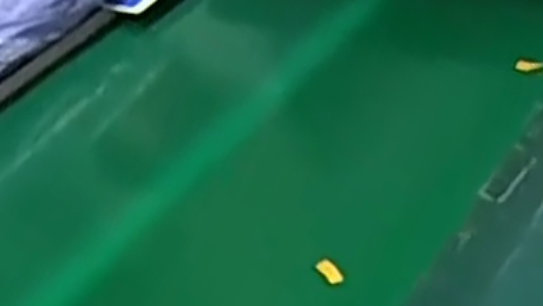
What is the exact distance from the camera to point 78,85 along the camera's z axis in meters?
0.871

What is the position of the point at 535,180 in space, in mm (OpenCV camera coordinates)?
(157, 16, 584)

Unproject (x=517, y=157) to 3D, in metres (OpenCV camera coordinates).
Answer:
(0.149, 0.002, 0.594)

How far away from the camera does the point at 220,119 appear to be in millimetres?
1345

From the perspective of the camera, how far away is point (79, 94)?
0.882 meters

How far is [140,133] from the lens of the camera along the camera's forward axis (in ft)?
4.662

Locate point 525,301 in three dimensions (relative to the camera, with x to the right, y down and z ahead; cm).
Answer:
(13.1, 7.7, 50.4)

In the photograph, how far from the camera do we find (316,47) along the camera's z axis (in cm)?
108.5

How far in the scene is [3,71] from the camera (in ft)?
2.602

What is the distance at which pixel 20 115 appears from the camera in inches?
33.25

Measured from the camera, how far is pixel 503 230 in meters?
0.553

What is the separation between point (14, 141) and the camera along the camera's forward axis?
0.849 m
